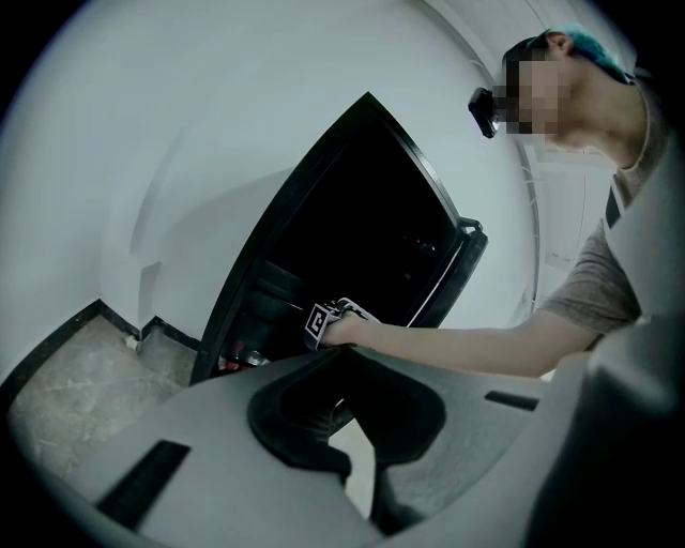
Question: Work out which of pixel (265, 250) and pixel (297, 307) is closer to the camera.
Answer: pixel (265, 250)

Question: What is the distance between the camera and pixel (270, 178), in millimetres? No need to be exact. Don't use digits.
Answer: four hundred ninety-eight millimetres

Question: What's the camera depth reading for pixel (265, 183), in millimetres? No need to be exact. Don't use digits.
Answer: four hundred ninety-nine millimetres

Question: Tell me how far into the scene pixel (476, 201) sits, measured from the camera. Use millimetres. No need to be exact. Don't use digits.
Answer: eight hundred thirty-seven millimetres

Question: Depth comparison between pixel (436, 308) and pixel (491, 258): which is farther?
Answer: pixel (491, 258)

